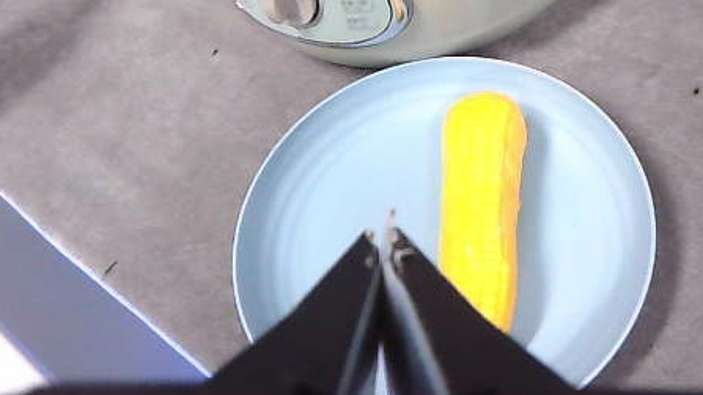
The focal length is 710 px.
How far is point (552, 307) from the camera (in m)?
0.31
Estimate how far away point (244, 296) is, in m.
0.34
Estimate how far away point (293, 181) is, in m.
0.38
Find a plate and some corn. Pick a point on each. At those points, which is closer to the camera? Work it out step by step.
Plate: pixel (362, 156), depth ≈ 38.9 cm
Corn: pixel (485, 136), depth ≈ 34.1 cm
Depths: 34.1 < 38.9
Closer: corn
